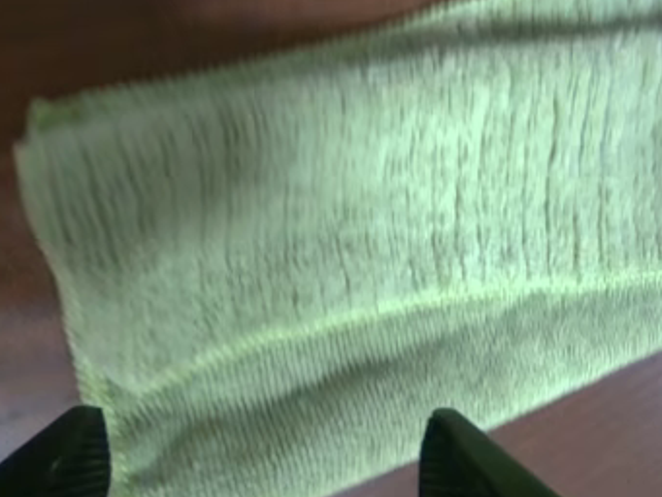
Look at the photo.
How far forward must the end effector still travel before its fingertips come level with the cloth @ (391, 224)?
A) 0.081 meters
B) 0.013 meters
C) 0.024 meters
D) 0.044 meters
A

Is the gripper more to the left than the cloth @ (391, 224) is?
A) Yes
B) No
A

